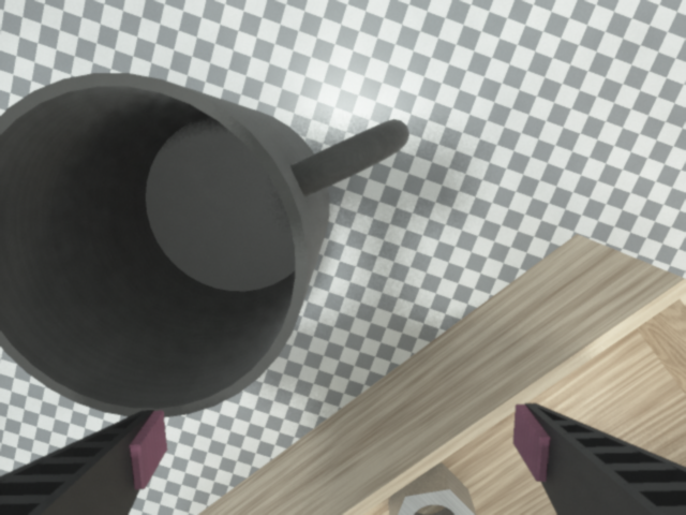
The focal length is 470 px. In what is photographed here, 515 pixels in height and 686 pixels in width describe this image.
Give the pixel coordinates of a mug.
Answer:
(159, 238)

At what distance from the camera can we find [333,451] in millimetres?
219

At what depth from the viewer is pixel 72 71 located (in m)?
0.214

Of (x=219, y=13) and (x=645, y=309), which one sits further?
(x=219, y=13)

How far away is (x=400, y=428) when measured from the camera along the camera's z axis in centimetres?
19.6

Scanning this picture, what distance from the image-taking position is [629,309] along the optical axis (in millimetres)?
158

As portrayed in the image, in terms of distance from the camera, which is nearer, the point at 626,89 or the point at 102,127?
the point at 102,127

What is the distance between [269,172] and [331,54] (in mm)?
119

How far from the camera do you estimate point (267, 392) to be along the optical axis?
0.818 feet

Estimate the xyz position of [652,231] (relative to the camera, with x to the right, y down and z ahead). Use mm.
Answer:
(147, -12, 224)

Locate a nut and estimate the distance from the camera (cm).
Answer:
(433,491), 23.4 cm

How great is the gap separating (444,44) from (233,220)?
0.124 metres

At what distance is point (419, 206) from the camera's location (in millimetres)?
224

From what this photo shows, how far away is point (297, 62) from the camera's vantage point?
21.0 centimetres

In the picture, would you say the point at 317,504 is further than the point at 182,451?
No

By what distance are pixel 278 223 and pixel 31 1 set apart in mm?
144

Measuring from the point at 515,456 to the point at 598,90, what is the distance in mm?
186

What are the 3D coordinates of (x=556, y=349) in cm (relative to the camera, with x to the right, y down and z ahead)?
(7.6, 3.3, 16.7)

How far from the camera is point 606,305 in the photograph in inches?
6.61
